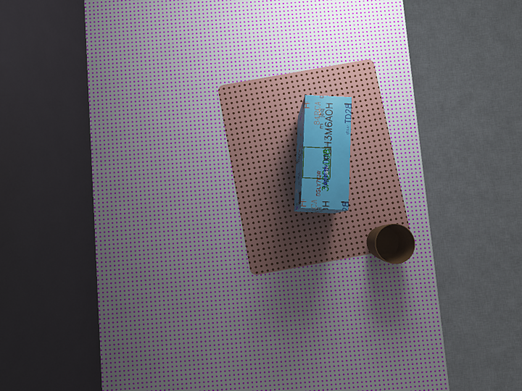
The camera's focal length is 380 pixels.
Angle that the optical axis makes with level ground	85 degrees
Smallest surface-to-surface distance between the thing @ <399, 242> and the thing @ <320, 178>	0.088m
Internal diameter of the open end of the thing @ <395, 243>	0.082m
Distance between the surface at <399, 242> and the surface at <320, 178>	0.278m
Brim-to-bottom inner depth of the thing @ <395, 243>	0.080m
